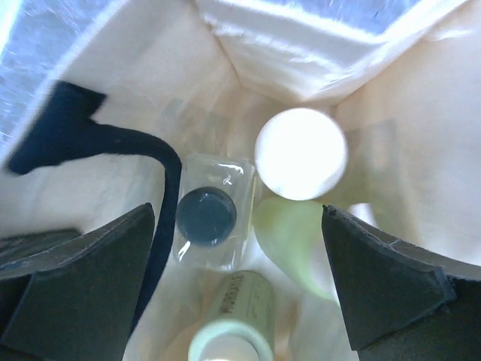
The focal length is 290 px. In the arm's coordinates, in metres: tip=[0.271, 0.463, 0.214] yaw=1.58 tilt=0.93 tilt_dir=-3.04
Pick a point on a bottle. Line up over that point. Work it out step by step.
Bottle: pixel (216, 192)
Where the gripper would land: (244, 210)
Error right in the image ≈ -0.015 m
Error up in the image ≈ 0.011 m
Image right, in the arm's axes = (cos(yaw), sin(yaw)) = (cos(1.58), sin(1.58)) = (-0.009, 1.000)
Image up, in the arm's axes = (-sin(yaw), cos(yaw)) = (-1.000, -0.009)
Move = error right × image right + error up × image up = -0.015 × (-0.009, 1.000) + 0.011 × (-1.000, -0.009) = (-0.011, -0.015) m
New position = tip + move = (0.271, 0.463) + (-0.011, -0.015) = (0.260, 0.448) m
Distance to move = √((-0.011)² + (-0.015)²) = 0.019 m
Lined up to begin with (within 0.02 m)? 0.019 < 0.02, so yes
